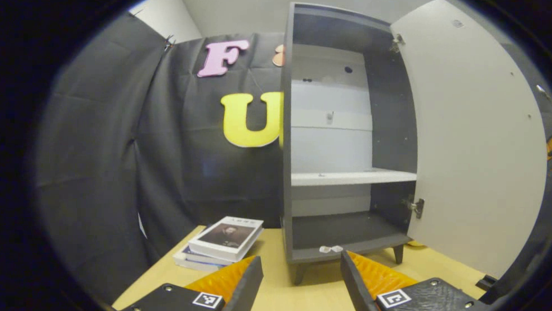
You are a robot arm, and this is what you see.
which farther pixel (305, 240) vs the grey cabinet located at (342, 134): The grey cabinet located at (342, 134)
depth at pixel (209, 124): 86 cm
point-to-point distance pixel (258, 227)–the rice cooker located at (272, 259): Not visible
